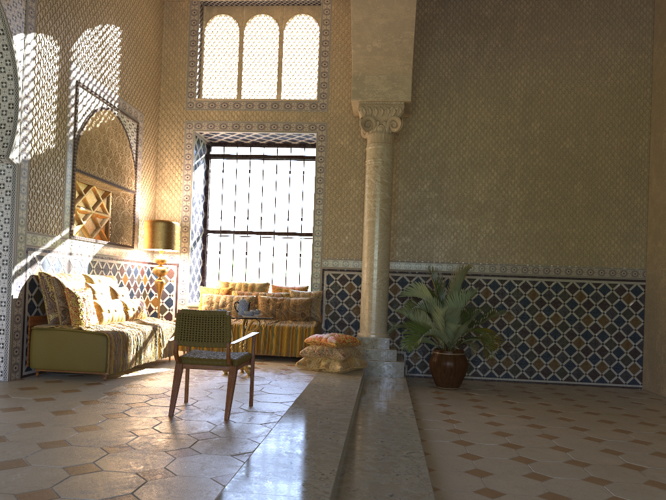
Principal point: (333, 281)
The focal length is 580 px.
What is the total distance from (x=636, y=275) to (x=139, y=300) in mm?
10222

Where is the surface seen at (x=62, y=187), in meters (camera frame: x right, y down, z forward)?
(-4.43, -1.56, 9.44)

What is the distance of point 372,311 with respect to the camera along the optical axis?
11.8 m

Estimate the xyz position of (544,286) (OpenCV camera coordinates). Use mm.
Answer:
(4566, 85, 12421)

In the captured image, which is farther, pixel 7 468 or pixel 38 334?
pixel 38 334

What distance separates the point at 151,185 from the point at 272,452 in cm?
928

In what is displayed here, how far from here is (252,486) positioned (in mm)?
4323

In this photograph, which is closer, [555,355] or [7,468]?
[7,468]

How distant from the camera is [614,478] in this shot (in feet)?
19.8

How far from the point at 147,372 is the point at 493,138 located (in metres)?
8.57

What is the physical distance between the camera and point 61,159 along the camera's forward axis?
30.7 ft

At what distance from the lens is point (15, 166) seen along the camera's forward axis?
8.21 m

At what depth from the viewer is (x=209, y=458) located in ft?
16.3

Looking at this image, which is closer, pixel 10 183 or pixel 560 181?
pixel 10 183

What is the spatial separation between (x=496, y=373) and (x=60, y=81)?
32.8 ft

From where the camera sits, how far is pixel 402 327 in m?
12.7

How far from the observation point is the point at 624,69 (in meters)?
12.3

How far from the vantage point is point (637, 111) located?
12296mm

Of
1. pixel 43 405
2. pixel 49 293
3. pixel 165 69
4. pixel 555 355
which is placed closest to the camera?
pixel 43 405

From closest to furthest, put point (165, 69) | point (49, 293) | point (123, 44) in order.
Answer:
point (49, 293) < point (123, 44) < point (165, 69)

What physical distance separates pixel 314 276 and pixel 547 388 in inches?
214

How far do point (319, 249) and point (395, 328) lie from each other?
248cm

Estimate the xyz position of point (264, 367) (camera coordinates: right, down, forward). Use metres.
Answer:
(-1.27, 1.57, 10.63)
